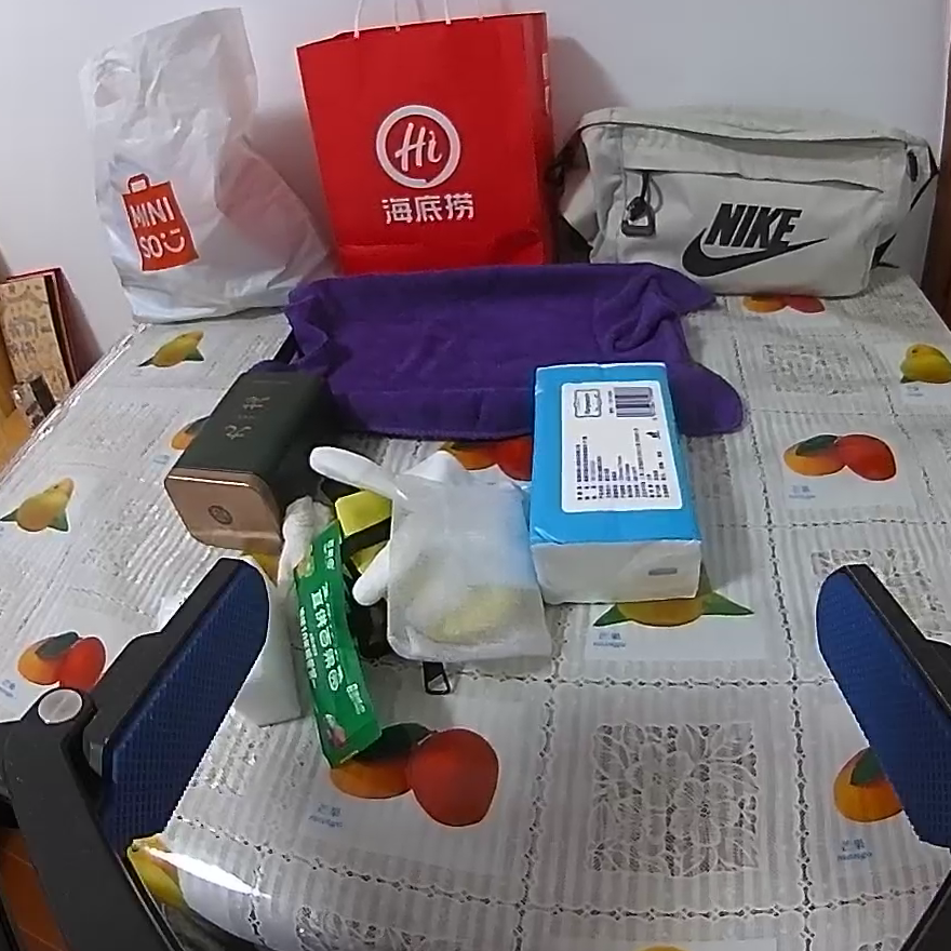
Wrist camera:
Which way, right or left, should the grey Nike pouch be pushed, as seen from the camera, to bring it to the middle of the picture?
Left.
Would the blue tissue pack overhang the gripper more than the grey Nike pouch does?
No.
